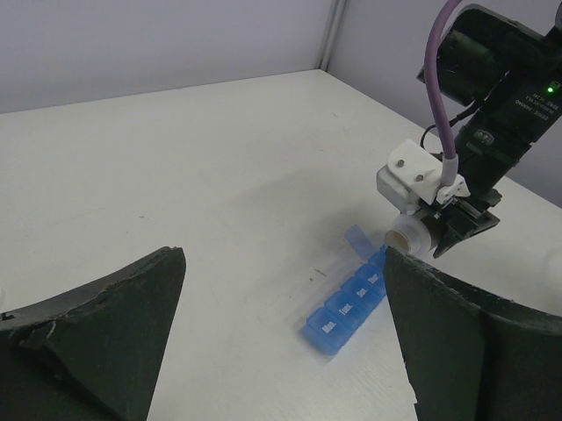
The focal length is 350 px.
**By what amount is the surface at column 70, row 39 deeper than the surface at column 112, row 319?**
41.9 centimeters

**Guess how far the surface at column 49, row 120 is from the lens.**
49.9 centimeters

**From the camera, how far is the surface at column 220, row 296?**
34.4 centimeters

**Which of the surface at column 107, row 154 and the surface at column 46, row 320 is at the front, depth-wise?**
The surface at column 46, row 320

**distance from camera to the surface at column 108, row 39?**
54.4 centimeters

